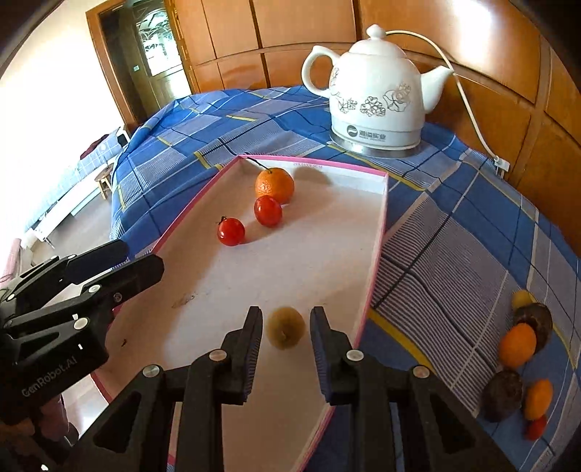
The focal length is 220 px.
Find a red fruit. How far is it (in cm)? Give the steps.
Location: (231, 230)
Endpoints: (229, 246), (233, 218)
Apparent size = sqrt((233 - 229)**2 + (246 - 218)**2) = 28 px
Physical size ~ 2.5 cm
Depth = focal length * physical size / apparent size = 220 * 2.5 / 28 = 19.6 cm
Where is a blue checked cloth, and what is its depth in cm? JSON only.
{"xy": [464, 240], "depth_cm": 17.6}
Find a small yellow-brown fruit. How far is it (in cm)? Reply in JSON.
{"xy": [285, 325], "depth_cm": 13.2}
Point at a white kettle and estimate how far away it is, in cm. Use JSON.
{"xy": [380, 99], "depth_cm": 20.9}
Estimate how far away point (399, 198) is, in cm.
21.7
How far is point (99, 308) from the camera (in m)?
0.070
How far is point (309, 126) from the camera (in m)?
0.350
